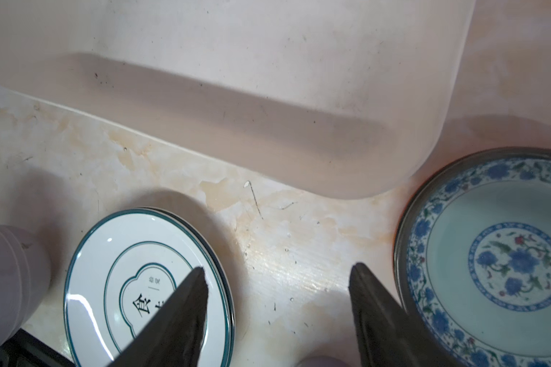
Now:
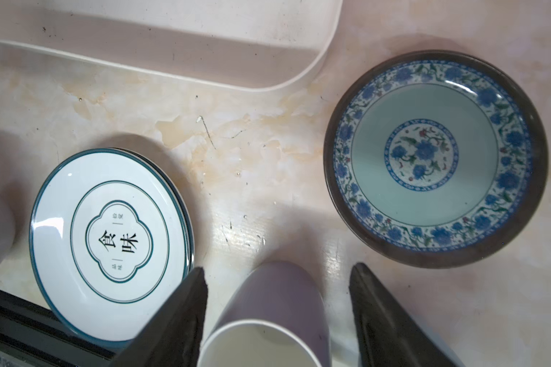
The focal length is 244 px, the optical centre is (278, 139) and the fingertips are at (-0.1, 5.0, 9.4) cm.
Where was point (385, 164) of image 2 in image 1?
[469, 271]
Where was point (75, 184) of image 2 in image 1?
[113, 241]
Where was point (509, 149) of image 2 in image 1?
out of view
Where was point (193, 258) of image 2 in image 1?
[233, 337]
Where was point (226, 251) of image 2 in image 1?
[268, 334]
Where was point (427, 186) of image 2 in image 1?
[524, 305]
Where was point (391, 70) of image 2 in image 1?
[483, 164]
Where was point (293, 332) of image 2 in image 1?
out of view
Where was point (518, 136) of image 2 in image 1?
out of view
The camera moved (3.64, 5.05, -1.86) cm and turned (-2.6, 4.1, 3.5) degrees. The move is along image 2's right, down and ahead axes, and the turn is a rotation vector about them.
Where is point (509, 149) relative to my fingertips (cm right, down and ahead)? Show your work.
Match in image 1: out of view, so can't triangulate
Depth by eye ~ 17.9 cm
Right of the camera = (x - centre x) * depth / focal length = (509 - 278) * 17.9 / 244 = 16.9 cm
Down from the camera = (y - centre y) * depth / focal length = (149 - 139) * 17.9 / 244 = 0.7 cm
From the fingertips = (right, down, depth) - fingertips = (16.9, 0.7, 17.9) - (-0.1, 5.0, 9.4) = (17.0, -4.3, 8.5) cm
If I closed now, would that point be between the fingertips? no
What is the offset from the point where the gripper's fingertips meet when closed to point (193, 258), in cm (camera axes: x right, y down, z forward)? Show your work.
Match in image 1: (233, 337)
Lens distortion: small
Corrected for the turn = (233, 337) rotated by (2.6, -4.1, -3.5) degrees = (228, 325)
Disparity in y = 325 - 258 = 67 px
Pixels from centre = 325 - 139 = 186 px
Depth = (focal length * move down - pixels from centre * move ahead) / disparity = (244 * 5.05 - 186 * (-1.86)) / 67 = (1232.2 - (-345.96)) / 67 = 1578.16 / 67 = 23.6 cm
Right of the camera ~ -8.3 cm
Down from the camera ~ 10.8 cm
From the fingertips = (right, down, depth) - fingertips = (-8.3, 10.8, 23.6) - (-0.1, 5.0, 9.4) = (-8.2, 5.8, 14.2) cm
If I closed now, would that point be between the fingertips? no
